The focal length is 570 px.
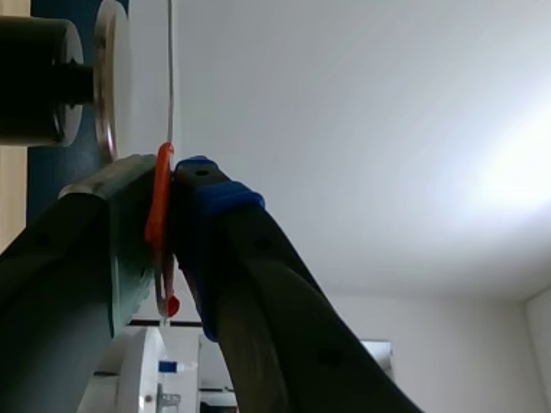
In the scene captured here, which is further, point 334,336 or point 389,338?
point 389,338

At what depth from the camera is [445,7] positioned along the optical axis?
120.0cm

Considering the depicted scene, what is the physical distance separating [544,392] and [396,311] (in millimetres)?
689

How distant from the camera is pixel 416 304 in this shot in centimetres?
270.4

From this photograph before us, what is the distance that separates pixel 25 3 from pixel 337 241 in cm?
177.8

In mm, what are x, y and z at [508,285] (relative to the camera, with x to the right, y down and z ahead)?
(1010, 340, 2584)

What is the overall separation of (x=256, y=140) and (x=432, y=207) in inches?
27.61

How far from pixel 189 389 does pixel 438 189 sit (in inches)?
53.87

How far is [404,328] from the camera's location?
8.699 feet

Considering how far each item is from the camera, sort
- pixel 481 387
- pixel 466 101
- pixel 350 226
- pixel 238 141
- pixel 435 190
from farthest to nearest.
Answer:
pixel 481 387
pixel 350 226
pixel 435 190
pixel 238 141
pixel 466 101

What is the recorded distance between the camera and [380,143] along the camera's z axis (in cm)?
162.3

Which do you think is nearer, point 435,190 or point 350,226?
point 435,190

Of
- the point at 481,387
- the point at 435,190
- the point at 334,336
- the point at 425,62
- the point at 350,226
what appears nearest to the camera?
the point at 334,336

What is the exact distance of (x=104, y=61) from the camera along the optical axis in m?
0.13

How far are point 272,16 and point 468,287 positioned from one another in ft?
5.87

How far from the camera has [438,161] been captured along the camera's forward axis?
171.0cm

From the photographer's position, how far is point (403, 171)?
5.763 feet

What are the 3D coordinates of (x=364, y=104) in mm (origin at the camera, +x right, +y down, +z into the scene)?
(229, -266, 1471)

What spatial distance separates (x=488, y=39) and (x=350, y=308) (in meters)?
1.62

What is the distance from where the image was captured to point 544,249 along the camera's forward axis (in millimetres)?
2249

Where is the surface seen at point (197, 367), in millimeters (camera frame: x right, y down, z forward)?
(-354, 723, 2576)

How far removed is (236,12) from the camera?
119.0 cm

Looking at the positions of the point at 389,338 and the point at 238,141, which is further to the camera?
the point at 389,338
